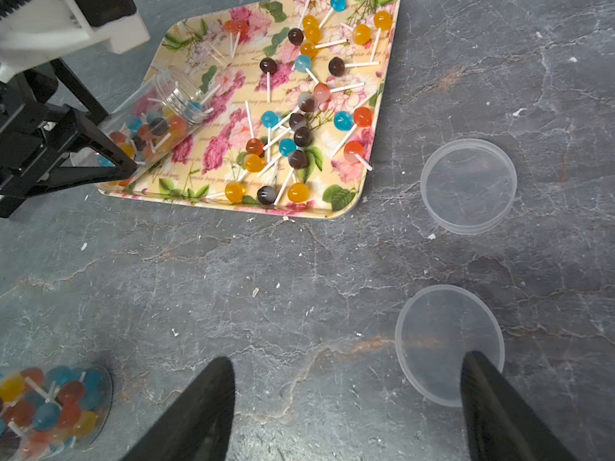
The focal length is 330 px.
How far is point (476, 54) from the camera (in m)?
0.24
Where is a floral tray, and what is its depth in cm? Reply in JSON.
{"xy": [192, 174], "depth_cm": 30.8}
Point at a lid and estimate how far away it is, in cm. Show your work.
Position in the image: (467, 180)
Edge pixels: (427, 207), (512, 164)
Size in the image = sqrt((512 - 427)**2 + (207 - 164)**2) = 95 px
Real size ~ 5.5 cm
Depth = focal length * real size / size in the image = 330 * 5.5 / 95 = 19.1 cm
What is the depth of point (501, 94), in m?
0.22
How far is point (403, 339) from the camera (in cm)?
18.8
